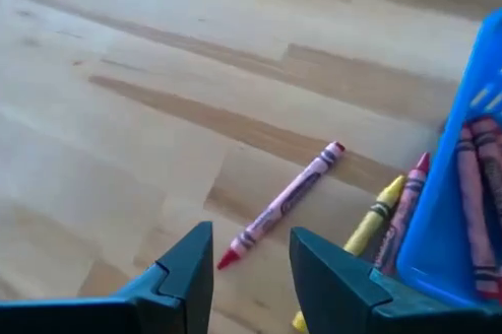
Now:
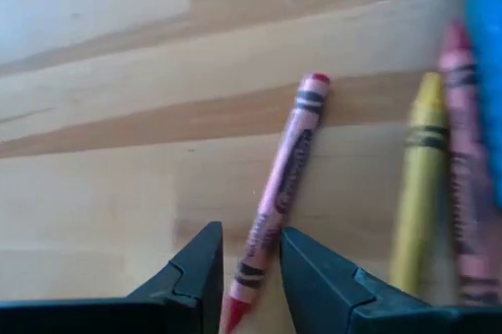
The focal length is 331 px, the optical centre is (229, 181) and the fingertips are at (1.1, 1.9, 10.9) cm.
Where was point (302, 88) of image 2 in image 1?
[326, 147]
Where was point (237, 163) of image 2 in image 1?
[267, 171]
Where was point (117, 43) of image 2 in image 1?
[224, 55]
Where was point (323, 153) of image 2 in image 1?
[322, 190]
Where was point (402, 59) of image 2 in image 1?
[390, 159]
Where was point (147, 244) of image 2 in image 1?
[186, 194]
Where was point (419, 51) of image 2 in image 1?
[399, 158]
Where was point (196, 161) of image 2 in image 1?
[241, 156]
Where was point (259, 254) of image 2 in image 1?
[259, 230]
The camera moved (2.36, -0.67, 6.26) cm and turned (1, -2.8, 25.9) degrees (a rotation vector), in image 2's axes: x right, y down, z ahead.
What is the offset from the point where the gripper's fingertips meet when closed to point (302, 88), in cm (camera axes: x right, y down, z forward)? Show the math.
Match in image 1: (326, 147)
Lens distortion: small
Corrected for the turn = (326, 147) rotated by (-1, 2.8, -25.9) degrees = (319, 109)
Disparity in y = 109 - 88 = 21 px
Pixels from centre = 109 - 181 = -72 px
Depth = (focal length * move down - pixels from centre * move ahead) / disparity = (331 * (-0.67) - (-72) * 6.26) / 21 = (-221.77 - (-450.72)) / 21 = 228.95 / 21 = 10.9 cm
Right of the camera = (x - centre x) * depth / focal length = (302 - 229) * 10.9 / 331 = 2.4 cm
Down from the camera = (y - centre y) * depth / focal length = (88 - 181) * 10.9 / 331 = -3.1 cm
From the fingertips = (right, down, depth) - fingertips = (2.4, -3.1, 10.9) - (1.1, 1.9, 10.9) = (1.3, -5.0, 0.0) cm
Would the fingertips close on that exact spot? no
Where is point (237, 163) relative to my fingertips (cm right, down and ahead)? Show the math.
Match in image 1: (267, 171)
Lens distortion: small
Corrected for the turn = (267, 171) rotated by (-1, 2.8, -25.9) degrees = (276, 157)
Disparity in x = 276 - 237 = 39 px
Pixels from centre = 276 - 229 = 47 px
Depth = (focal length * move right - pixels from centre * move ahead) / disparity = (331 * 2.36 - 47 * 6.26) / 39 = (781.16 - 294.22) / 39 = 486.94 / 39 = 12.5 cm
Right of the camera = (x - centre x) * depth / focal length = (237 - 229) * 12.5 / 331 = 0.3 cm
Down from the camera = (y - centre y) * depth / focal length = (163 - 181) * 12.5 / 331 = -0.7 cm
From the fingertips = (right, down, depth) - fingertips = (0.3, -0.7, 12.5) - (1.1, 1.9, 10.9) = (-0.8, -2.6, 1.6) cm
Would the fingertips close on that exact spot? no
